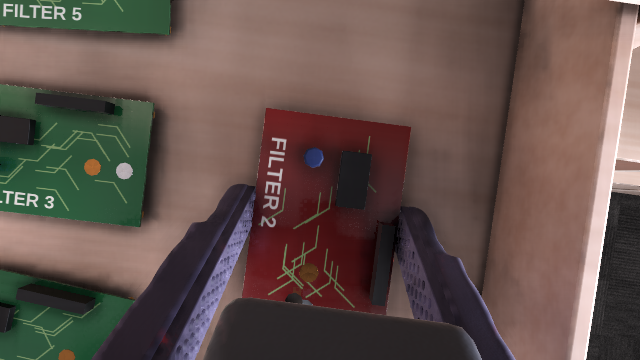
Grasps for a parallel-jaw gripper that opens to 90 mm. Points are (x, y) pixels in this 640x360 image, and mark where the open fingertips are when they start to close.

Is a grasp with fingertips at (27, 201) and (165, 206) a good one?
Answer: No

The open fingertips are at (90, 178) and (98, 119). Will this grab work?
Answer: No

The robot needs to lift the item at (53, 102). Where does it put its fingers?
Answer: [[77, 135], [80, 75]]

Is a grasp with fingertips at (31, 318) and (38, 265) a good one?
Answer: Yes

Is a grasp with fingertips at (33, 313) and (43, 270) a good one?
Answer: Yes

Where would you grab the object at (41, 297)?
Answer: [[53, 326], [67, 267]]

